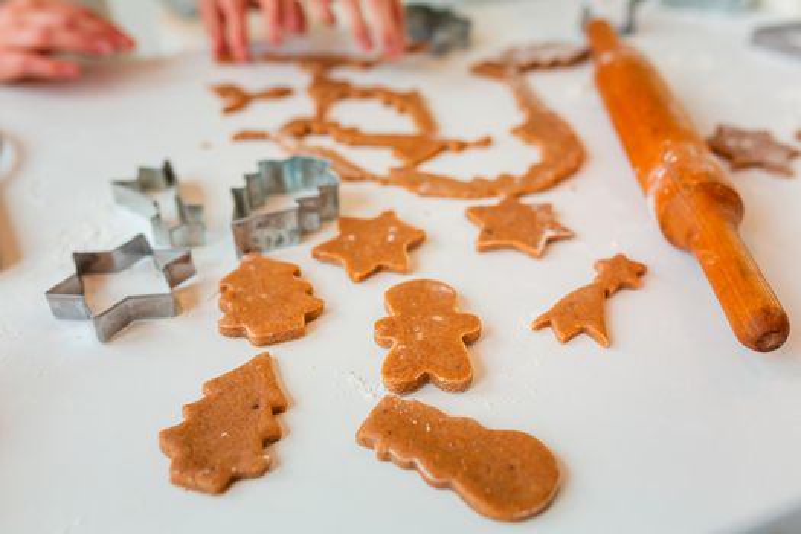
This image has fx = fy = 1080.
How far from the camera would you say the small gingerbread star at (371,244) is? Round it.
Approx. 56 cm

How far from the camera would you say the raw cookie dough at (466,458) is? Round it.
Approx. 45 cm

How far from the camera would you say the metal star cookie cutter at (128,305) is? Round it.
Approx. 51 cm

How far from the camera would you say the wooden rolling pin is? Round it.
Approx. 55 cm

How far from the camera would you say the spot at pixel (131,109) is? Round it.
Approx. 73 cm

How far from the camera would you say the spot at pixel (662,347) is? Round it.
Approx. 50 cm

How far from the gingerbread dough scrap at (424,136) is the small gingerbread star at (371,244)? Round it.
Approx. 14 cm

